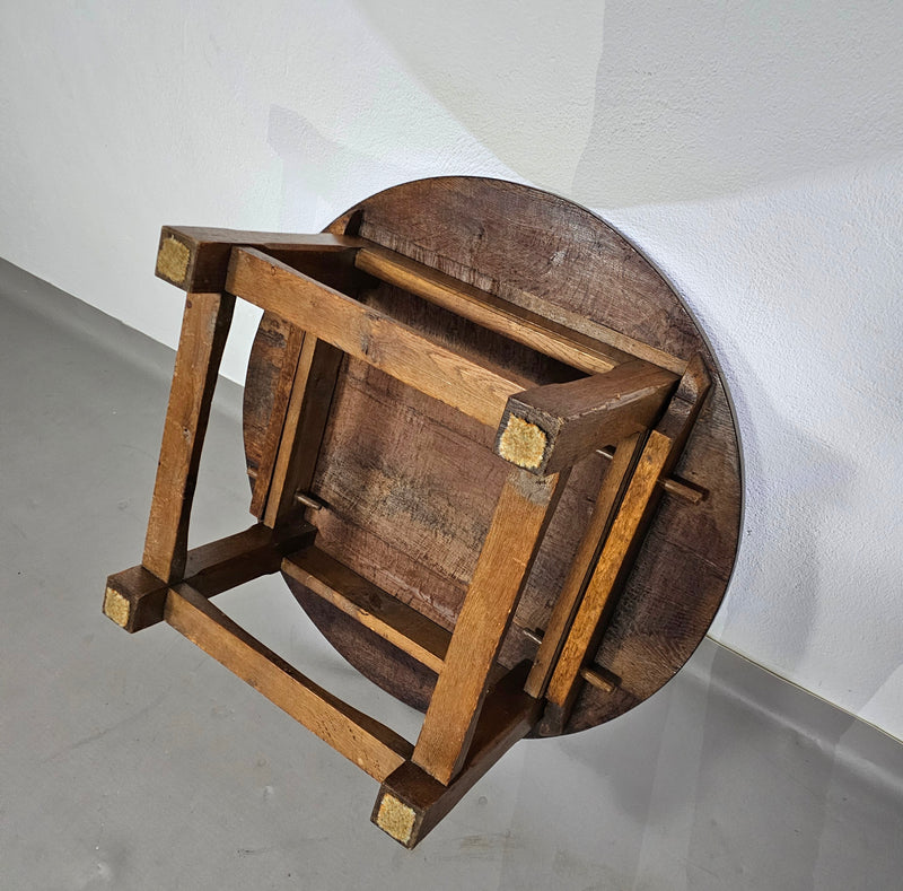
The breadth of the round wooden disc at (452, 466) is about 0.7 meters.
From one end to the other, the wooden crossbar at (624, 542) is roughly 0.5 meters.
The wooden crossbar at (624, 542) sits 1.7 meters from the camera.
